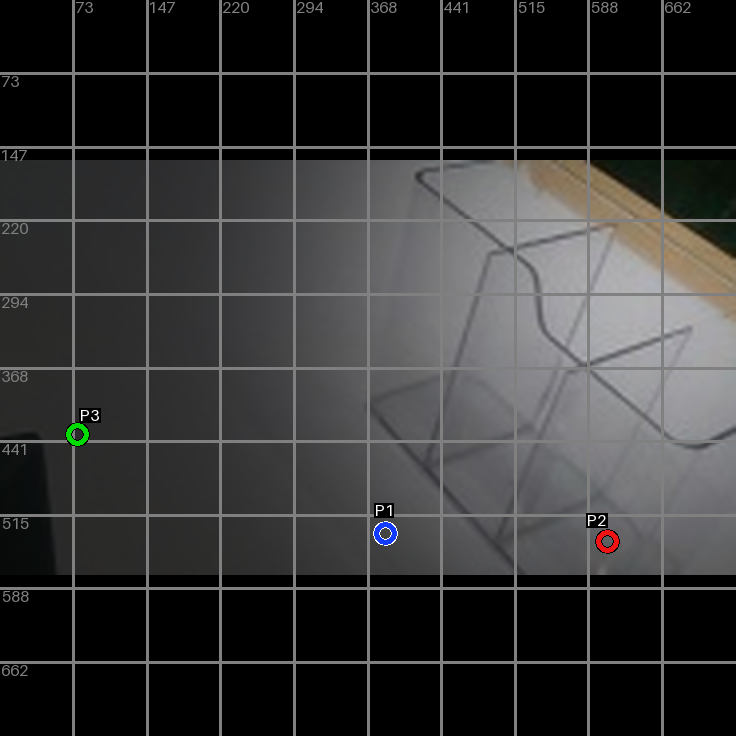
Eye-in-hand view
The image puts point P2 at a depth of 26.3 cm.
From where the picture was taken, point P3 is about 30.7 cm away.
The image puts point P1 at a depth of 29.8 cm.
